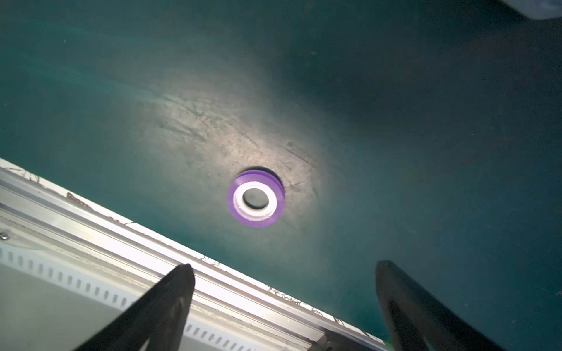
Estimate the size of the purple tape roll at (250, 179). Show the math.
True span ~ 5.2 cm
Edge pixels: (230, 185), (282, 211)
Span in pixels = sqrt((282 - 230)**2 + (211 - 185)**2) = 58 px
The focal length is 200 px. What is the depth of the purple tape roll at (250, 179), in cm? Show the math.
Depth = focal length * true span / span in pixels = 200 * 5.2 / 58 = 17.9 cm
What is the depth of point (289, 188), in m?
0.182
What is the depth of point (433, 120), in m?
0.157
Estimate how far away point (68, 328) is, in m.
0.272
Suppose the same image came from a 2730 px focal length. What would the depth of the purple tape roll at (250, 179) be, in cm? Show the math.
Depth = focal length * true span / span in pixels = 2730 * 5.2 / 58 = 244.8 cm
